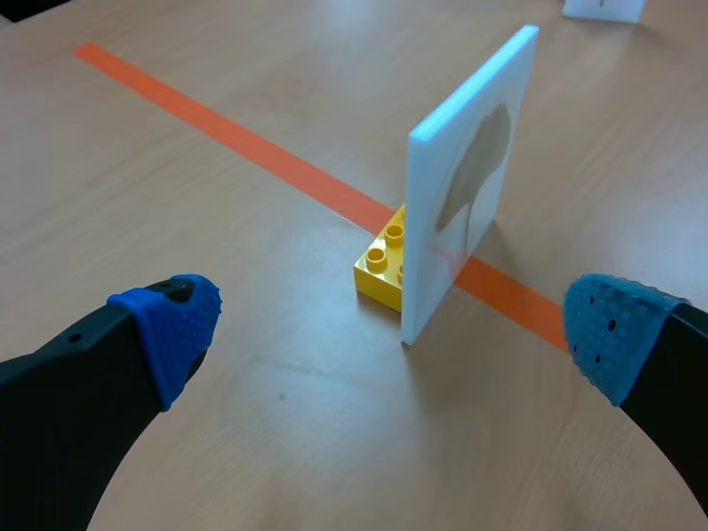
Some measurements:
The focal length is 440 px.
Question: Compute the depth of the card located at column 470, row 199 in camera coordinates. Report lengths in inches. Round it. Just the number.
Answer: 7

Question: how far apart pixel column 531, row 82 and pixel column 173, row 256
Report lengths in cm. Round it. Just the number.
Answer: 26

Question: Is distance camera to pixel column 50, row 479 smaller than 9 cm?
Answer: yep

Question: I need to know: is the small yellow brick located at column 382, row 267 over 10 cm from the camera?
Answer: yep

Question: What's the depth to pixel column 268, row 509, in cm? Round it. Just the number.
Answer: 16

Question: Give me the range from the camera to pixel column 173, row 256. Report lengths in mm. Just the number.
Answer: 228

